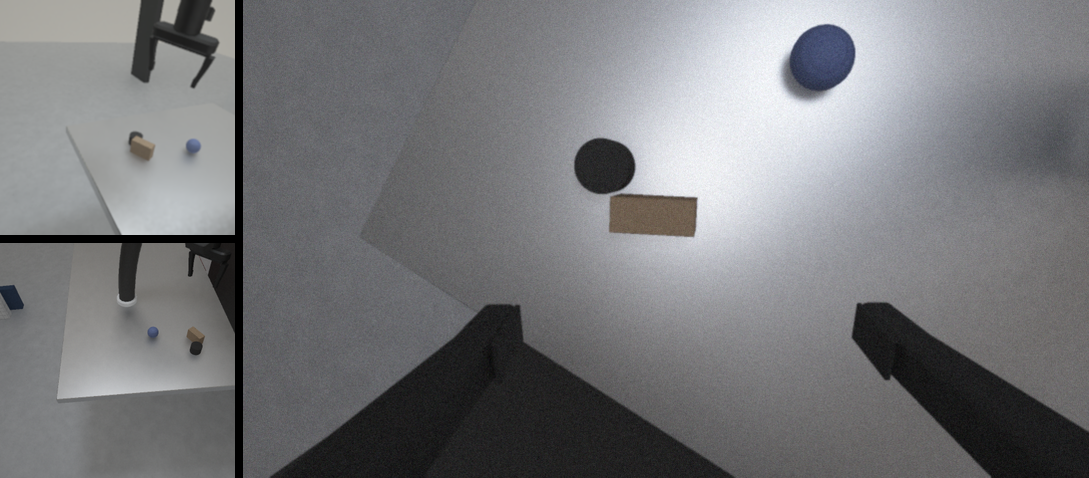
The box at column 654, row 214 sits 317 mm from the camera.
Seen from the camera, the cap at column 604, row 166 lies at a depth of 329 mm.
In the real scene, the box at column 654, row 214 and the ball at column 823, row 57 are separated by 150 mm, point to point.
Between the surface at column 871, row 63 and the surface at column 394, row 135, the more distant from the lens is the surface at column 394, row 135.
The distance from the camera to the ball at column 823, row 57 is 292 mm.
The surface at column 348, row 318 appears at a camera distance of 1151 mm.
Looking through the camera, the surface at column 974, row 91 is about 325 mm away.
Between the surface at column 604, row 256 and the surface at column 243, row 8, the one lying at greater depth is the surface at column 243, row 8.
